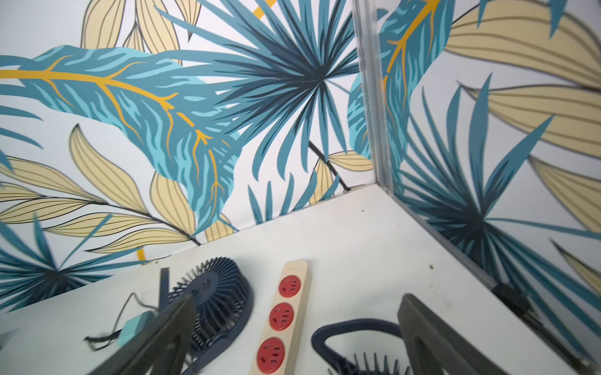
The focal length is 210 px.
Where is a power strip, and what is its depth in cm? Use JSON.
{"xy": [274, 361], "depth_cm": 26.3}
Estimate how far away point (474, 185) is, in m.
0.310
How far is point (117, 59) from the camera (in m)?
0.409
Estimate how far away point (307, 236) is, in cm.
46.8
